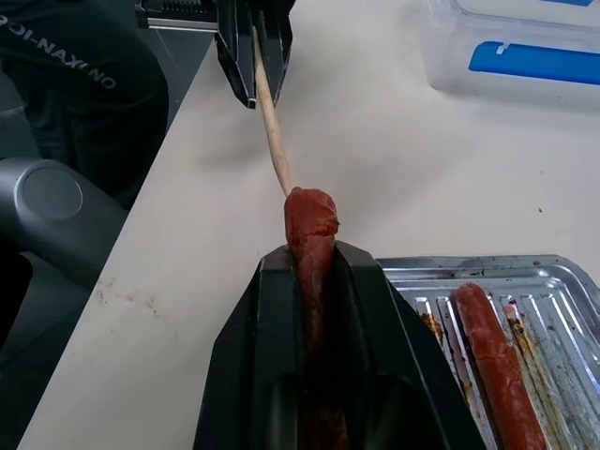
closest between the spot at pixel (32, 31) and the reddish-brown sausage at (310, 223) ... the reddish-brown sausage at (310, 223)
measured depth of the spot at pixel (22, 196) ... 32.2 cm
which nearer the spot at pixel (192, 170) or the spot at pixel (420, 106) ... the spot at pixel (192, 170)
